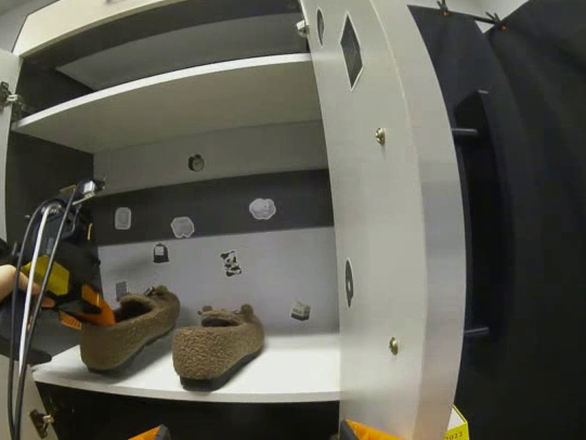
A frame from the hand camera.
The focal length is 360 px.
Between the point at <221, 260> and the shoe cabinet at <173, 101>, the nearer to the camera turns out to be the shoe cabinet at <173, 101>.
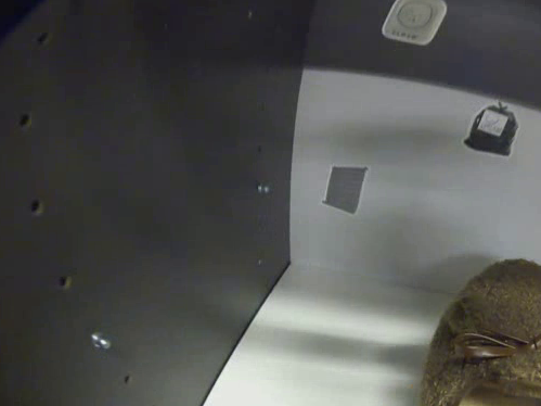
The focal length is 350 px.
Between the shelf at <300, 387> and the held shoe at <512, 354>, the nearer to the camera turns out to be the held shoe.
